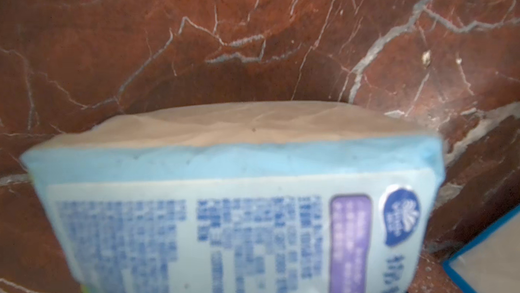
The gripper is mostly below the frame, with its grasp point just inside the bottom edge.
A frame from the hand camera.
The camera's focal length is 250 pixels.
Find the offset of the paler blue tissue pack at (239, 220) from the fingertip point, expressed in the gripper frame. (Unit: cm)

0 centimeters to the left / 5 centimeters up / 2 centimeters back

